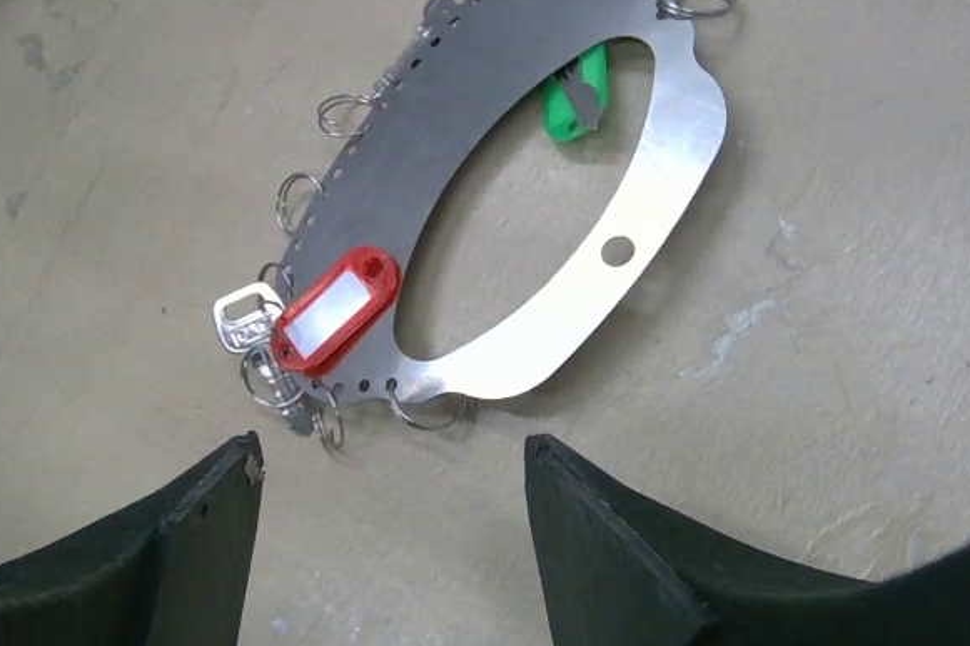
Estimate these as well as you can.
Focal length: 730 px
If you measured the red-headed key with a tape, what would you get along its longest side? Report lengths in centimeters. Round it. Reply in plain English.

Roughly 5cm at its longest.

